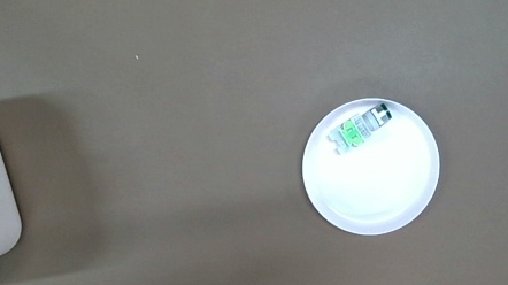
Is the breadth of the white plate @ (369, 190) smaller than 0.08 m?
No.
